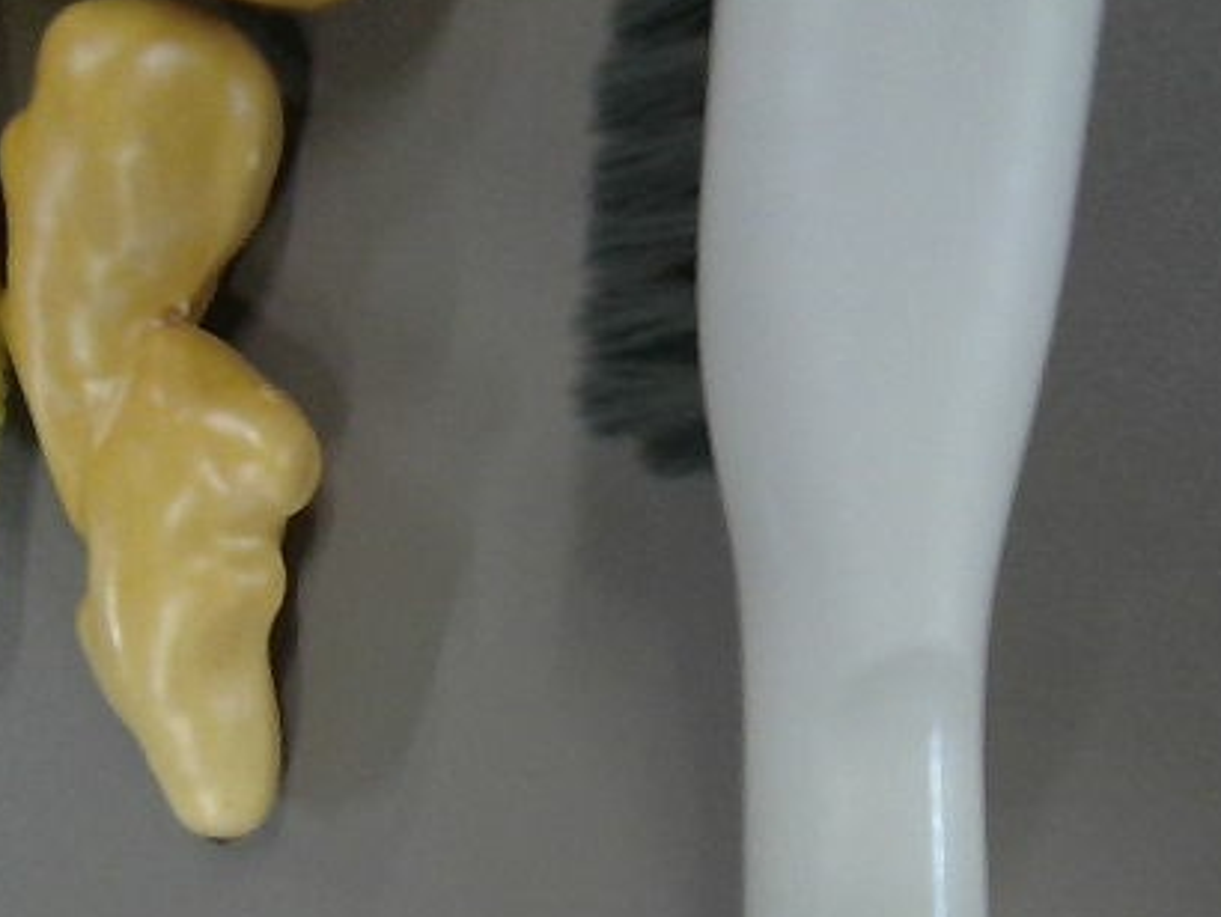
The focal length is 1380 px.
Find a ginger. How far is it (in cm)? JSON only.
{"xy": [141, 147], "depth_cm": 21.9}
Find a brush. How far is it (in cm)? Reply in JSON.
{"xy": [897, 72], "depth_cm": 10.9}
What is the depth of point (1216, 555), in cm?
20.1
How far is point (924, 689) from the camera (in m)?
0.112
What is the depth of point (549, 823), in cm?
23.7
